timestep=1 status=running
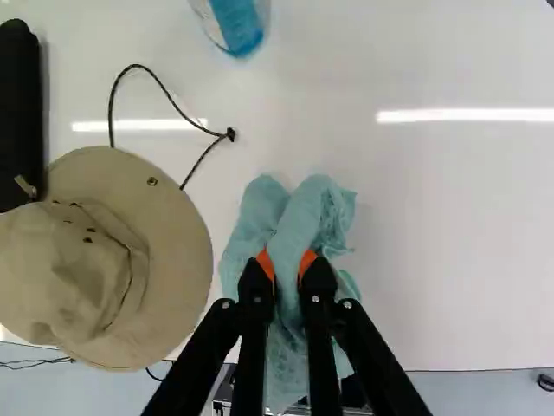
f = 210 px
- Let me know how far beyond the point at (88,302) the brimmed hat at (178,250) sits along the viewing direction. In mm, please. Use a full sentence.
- From the viewpoint, the brimmed hat at (178,250) is farther than the point at (88,302) by approximately 64 millimetres.
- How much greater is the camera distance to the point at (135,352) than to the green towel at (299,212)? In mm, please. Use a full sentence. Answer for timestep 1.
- The additional distance from the camera to the point at (135,352), beyond the green towel at (299,212), is 130 millimetres.
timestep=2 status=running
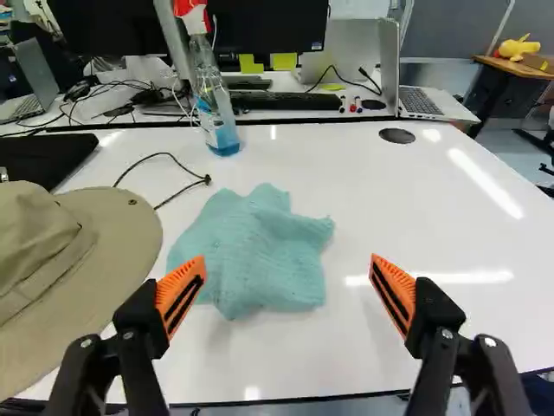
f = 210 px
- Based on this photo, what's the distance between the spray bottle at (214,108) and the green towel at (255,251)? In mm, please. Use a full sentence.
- Measured point to point, the spray bottle at (214,108) and the green towel at (255,251) are 307 millimetres apart.
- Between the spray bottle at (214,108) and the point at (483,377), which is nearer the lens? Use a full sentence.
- Of the point at (483,377) and the spray bottle at (214,108), the lower depth value goes to the point at (483,377).
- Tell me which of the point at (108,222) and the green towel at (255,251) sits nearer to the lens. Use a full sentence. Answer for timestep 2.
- Checking the point at (108,222) against the green towel at (255,251), the one with less depth is the green towel at (255,251).
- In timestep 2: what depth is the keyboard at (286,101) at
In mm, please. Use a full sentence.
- The camera sees the keyboard at (286,101) at a depth of 653 millimetres.
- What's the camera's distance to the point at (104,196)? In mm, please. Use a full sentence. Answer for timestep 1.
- By my estimate, the point at (104,196) is 286 millimetres from the camera.
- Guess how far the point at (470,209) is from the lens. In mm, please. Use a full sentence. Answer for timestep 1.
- Looking through the camera, the point at (470,209) is about 255 millimetres away.
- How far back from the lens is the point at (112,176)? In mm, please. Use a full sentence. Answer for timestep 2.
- The camera is separated from the point at (112,176) by 408 millimetres.
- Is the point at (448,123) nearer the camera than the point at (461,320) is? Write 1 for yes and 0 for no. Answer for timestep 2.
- 0
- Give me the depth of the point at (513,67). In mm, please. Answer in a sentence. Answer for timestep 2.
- The camera's distance to the point at (513,67) comes out to 1409 millimetres.
